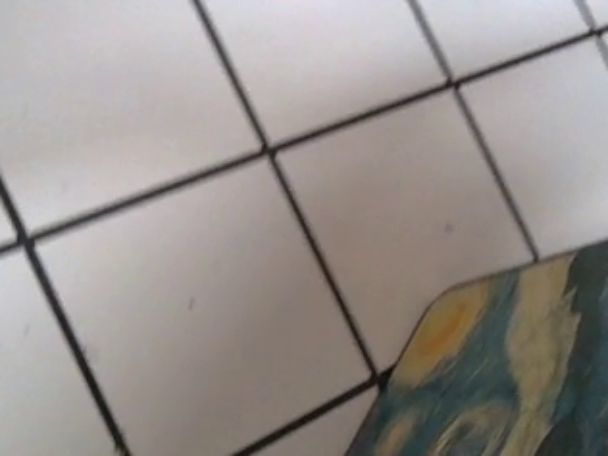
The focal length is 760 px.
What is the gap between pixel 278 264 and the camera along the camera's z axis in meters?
0.29

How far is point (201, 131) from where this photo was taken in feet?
0.98

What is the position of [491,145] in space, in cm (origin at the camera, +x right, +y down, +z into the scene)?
(8.6, -3.7, 35.2)

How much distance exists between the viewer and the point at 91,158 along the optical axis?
0.28m

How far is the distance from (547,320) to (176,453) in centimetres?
13.3

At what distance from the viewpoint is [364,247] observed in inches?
12.26

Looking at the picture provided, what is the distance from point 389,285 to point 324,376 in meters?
0.05

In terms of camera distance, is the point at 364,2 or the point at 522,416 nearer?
the point at 522,416

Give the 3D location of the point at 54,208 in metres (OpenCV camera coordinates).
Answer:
(-0.087, -0.006, 0.268)

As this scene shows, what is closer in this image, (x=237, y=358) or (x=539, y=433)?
(x=539, y=433)

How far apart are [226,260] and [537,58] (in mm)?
193

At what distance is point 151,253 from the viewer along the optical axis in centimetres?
27.7

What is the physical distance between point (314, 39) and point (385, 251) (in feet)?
0.31

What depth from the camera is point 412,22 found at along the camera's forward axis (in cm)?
35.3

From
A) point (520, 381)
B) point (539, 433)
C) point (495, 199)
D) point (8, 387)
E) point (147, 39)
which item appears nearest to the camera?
point (539, 433)

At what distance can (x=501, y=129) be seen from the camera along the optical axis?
356 millimetres

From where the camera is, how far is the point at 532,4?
15.18 inches

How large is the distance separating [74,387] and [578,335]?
0.16 m

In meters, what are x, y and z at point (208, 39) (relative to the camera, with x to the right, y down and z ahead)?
(-0.038, -0.075, 0.310)

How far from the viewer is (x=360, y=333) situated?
11.84 inches

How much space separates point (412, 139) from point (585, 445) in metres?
0.18

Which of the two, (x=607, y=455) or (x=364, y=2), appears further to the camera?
(x=364, y=2)

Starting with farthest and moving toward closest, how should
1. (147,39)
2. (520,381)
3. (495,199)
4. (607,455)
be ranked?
(495,199)
(147,39)
(520,381)
(607,455)
